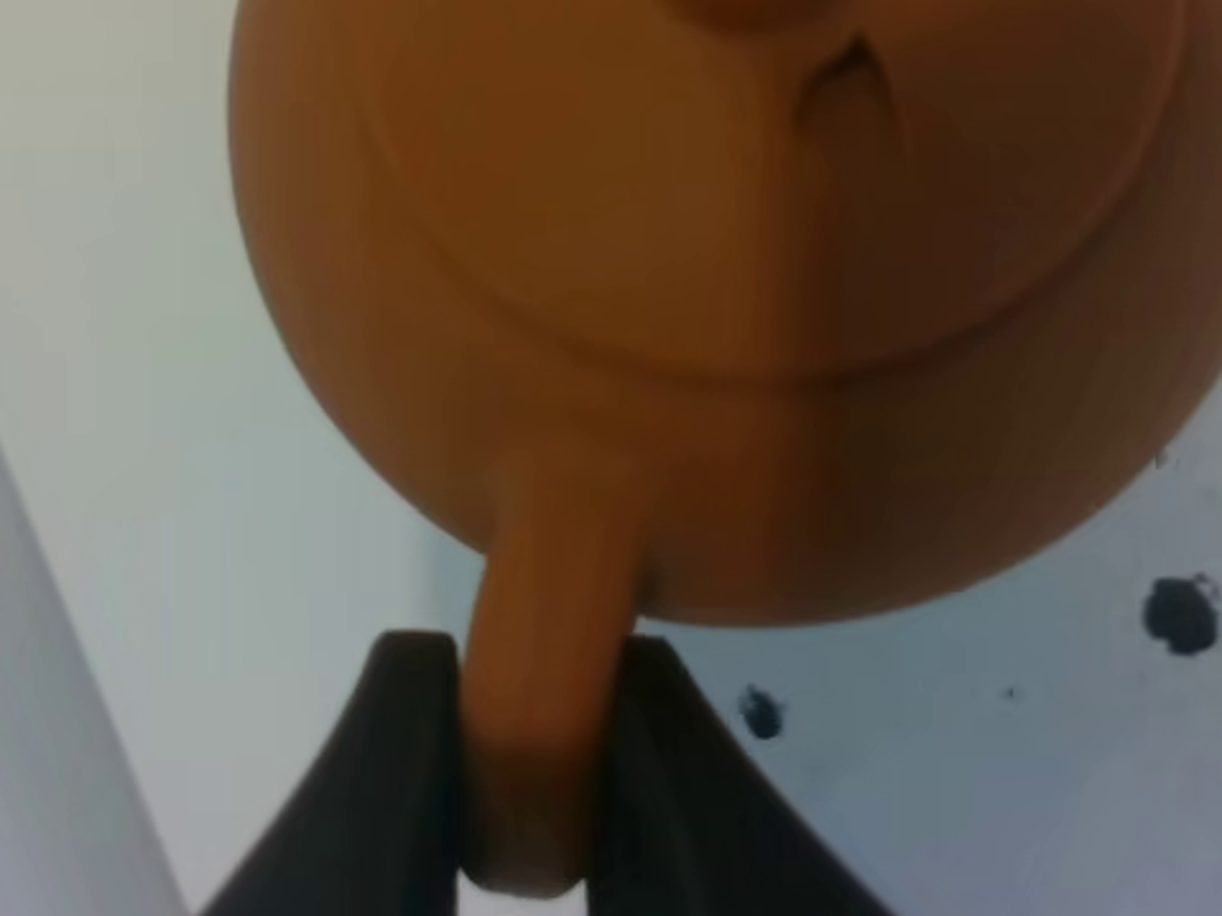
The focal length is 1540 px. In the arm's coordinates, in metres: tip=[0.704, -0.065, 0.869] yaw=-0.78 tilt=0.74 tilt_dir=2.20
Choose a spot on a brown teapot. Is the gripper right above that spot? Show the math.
Brown teapot: at (738, 154)
Spot straight below the gripper: (1070, 367)
Gap right in the picture ≈ 0.016 m (measured parallel to the ground, though from here the point appears left of the landing spot)
Gap up in the picture ≈ 0.045 m
Picture right, in the arm's axes = (cos(yaw), sin(yaw)) = (cos(-0.78), sin(-0.78)) = (0.711, -0.703)
Picture up, in the arm's axes = (-sin(yaw), cos(yaw)) = (0.703, 0.711)
Move = gap right · picture right + gap up · picture up = 0.016 · (0.711, -0.703) + 0.045 · (0.703, 0.711) = (0.043, 0.021) m
Goal = tip + move = (0.704, -0.065) + (0.043, 0.021) = (0.747, -0.044) m
Distance to move = √(0.043² + 0.021²) = 0.048 m
Lined up (within 0.02 m)? 0.048 ≥ 0.02, so no
